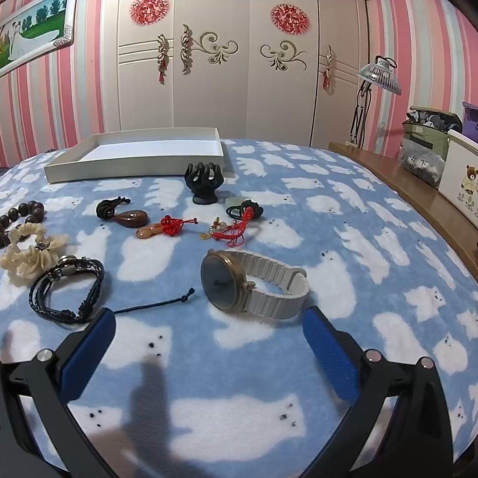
> the depth at the wooden ledge? Tell me briefly.
Somewhere near 17.4 in.
> the depth at the brown pendant at pixel (136, 218)? Tell me briefly.
It's 9.3 in away.
> Camera distance of the white wardrobe? Tell me briefly.
Looks like 38.1 in.
